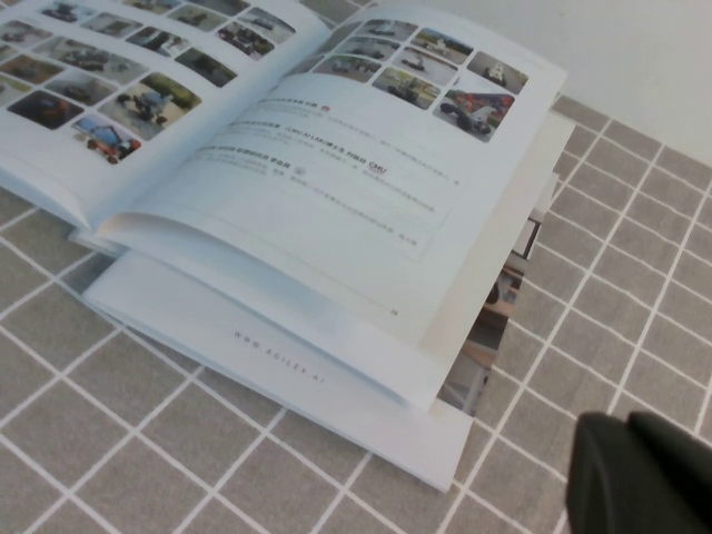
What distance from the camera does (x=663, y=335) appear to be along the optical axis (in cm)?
45.2

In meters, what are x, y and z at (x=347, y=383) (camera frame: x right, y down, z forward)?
(-0.003, 0.055, 0.362)

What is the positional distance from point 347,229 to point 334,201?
2.0 centimetres

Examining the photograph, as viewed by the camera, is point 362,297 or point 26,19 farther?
point 26,19

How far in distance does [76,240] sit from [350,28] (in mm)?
263

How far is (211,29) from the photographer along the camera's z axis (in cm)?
51.2

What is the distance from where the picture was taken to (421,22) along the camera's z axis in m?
0.50

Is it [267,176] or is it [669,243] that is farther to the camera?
[669,243]

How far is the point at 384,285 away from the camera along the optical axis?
0.34 metres

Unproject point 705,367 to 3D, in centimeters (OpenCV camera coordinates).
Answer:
(22.8, 5.6, 44.2)

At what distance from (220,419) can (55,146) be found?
0.20 metres

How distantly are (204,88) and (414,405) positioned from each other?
0.27m

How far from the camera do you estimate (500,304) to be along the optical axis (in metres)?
0.43

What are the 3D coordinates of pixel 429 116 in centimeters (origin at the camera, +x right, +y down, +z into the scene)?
(4.8, -10.5, 42.8)

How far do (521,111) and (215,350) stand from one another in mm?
258

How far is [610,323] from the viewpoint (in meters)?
0.45

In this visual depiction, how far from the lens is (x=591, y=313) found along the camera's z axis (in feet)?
1.48

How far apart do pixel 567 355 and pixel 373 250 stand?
156mm

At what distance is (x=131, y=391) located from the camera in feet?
1.13

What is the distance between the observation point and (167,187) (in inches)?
14.70

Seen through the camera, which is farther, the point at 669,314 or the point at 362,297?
the point at 669,314
